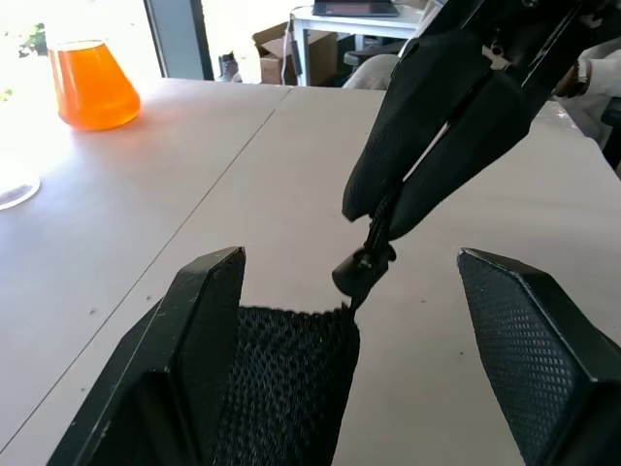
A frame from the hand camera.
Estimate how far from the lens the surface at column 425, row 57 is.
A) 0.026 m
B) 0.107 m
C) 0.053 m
B) 0.107 m
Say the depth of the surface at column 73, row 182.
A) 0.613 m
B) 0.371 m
B) 0.371 m
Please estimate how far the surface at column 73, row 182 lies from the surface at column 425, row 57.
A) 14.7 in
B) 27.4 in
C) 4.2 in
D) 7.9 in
A) 14.7 in
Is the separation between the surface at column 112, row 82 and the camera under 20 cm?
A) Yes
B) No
B) No
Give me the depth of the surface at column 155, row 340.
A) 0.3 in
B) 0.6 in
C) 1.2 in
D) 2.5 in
D) 2.5 in
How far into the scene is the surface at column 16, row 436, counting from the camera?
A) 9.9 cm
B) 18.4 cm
B) 18.4 cm
